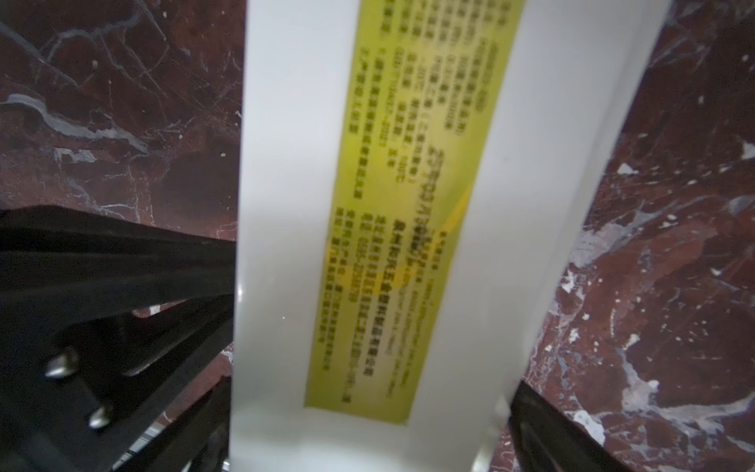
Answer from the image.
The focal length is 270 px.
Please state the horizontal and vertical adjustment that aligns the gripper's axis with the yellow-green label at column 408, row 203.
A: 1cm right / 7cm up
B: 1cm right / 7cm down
A
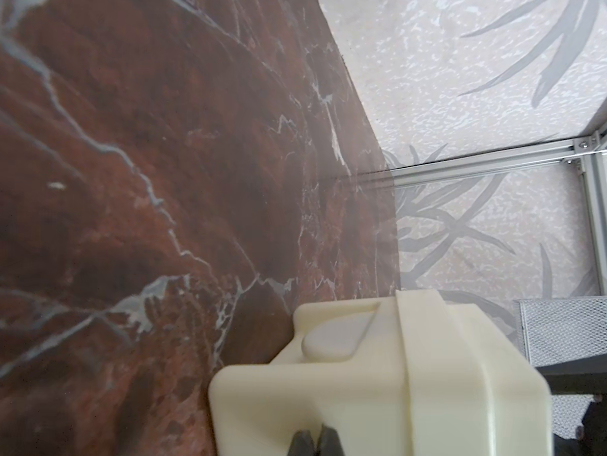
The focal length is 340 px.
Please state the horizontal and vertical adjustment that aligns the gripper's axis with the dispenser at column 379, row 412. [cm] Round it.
2cm right / 1cm up.
